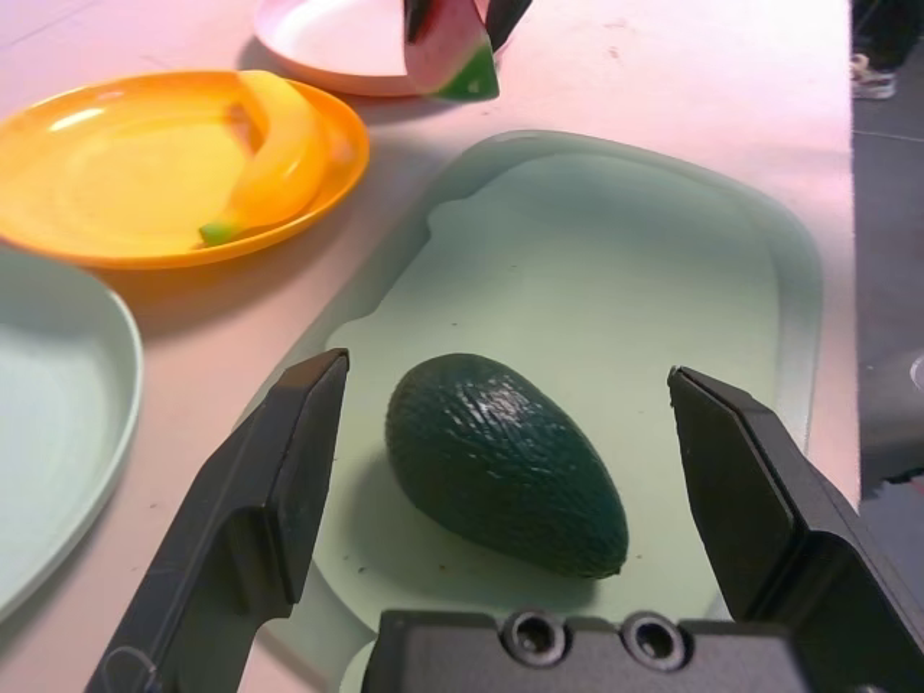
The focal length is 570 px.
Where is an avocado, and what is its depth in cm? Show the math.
Pixel: (488, 455)
Opposite edges: (389, 404), (625, 522)
Apparent span = sqrt((625 - 389)^2 + (522 - 404)^2) = 264 px
Actual span: about 8.1 cm
Distance = focal length * actual span / apparent span = 570 * 8.1 / 264 = 17.5 cm
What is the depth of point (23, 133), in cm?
32.0
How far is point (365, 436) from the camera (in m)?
0.228
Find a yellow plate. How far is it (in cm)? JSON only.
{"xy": [117, 166], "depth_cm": 33.3}
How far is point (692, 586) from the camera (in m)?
0.191
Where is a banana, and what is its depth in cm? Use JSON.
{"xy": [286, 169], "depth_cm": 29.3}
